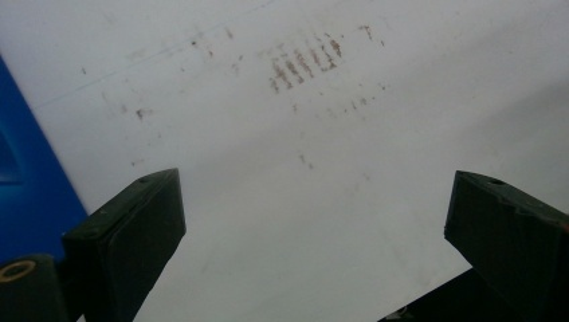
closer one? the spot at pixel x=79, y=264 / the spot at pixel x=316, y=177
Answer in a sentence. Weighing the spot at pixel x=79, y=264 against the spot at pixel x=316, y=177 for camera distance, the nearer is the spot at pixel x=79, y=264.
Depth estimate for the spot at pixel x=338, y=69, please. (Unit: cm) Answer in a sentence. The camera sees the spot at pixel x=338, y=69 at a depth of 26.1 cm.
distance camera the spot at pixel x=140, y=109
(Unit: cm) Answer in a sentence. From the lens, the spot at pixel x=140, y=109 is about 24.6 cm away.
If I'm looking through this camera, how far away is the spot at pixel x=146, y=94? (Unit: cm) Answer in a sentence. The camera's distance to the spot at pixel x=146, y=94 comes out to 24.6 cm.
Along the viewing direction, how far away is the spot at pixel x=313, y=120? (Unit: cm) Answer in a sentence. Relative to the camera, the spot at pixel x=313, y=120 sits at a depth of 25.9 cm.
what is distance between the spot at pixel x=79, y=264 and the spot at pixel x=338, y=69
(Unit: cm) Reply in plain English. Straight-line distance, the spot at pixel x=79, y=264 to the spot at pixel x=338, y=69: 24.5 cm.
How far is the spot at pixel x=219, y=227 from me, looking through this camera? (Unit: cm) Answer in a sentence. The spot at pixel x=219, y=227 sits 25.1 cm from the camera.
